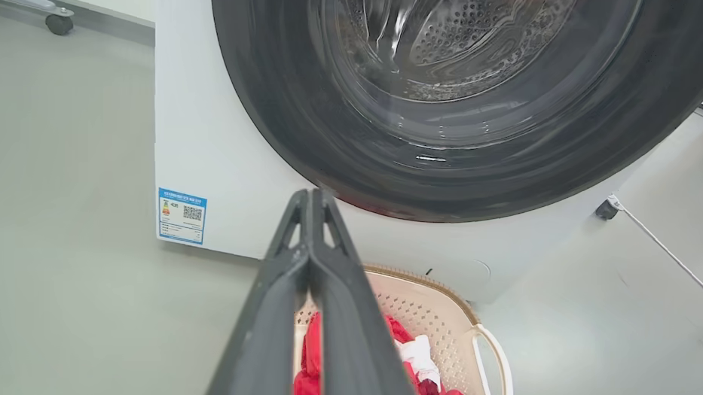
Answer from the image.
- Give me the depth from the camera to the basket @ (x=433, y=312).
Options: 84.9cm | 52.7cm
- 52.7cm
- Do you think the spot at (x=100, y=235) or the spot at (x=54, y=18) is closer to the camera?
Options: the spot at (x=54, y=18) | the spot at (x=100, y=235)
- the spot at (x=100, y=235)
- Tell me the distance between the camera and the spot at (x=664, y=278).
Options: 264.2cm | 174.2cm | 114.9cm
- 114.9cm
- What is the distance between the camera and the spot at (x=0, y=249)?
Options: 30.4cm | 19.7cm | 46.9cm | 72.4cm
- 46.9cm
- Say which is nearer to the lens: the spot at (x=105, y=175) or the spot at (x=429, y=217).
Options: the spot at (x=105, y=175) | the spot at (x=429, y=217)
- the spot at (x=429, y=217)
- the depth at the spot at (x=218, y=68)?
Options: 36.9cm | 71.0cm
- 36.9cm
